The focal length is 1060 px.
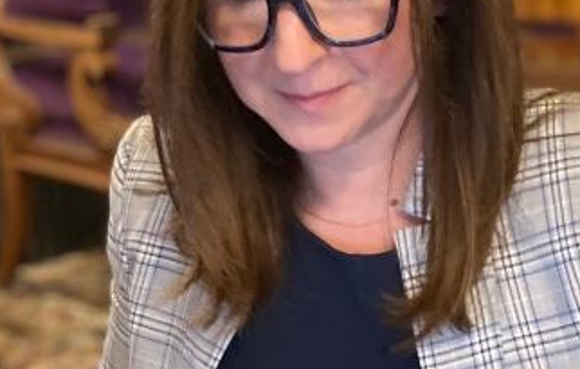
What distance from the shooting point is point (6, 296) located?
2546 mm

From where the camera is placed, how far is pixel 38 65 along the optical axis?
2548mm

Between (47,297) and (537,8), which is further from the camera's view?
(537,8)

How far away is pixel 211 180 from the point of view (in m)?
0.86

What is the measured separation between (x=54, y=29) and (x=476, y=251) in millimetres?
1662

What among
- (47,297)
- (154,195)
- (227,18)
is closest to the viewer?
(227,18)

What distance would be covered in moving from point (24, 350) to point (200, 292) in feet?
4.77

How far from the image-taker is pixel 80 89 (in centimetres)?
225

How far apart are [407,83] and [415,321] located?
0.57 feet

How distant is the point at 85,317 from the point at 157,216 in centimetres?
154

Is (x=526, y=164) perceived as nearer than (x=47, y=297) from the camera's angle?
Yes

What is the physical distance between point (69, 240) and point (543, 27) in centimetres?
161

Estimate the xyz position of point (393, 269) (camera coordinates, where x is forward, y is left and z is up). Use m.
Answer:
(0.82, -0.08, -0.06)

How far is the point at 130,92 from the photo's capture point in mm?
2299

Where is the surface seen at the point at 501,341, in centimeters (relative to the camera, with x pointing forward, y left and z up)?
(78, -15, -11)

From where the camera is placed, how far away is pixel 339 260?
84cm

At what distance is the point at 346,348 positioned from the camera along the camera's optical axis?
2.68 feet

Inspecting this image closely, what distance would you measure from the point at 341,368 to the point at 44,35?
1645 mm

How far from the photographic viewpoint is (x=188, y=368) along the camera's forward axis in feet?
2.81

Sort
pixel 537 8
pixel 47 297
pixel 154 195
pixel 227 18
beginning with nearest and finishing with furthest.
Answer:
pixel 227 18, pixel 154 195, pixel 47 297, pixel 537 8

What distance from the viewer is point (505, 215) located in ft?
2.63

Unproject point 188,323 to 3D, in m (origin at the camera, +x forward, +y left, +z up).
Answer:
(0.86, 0.08, -0.11)
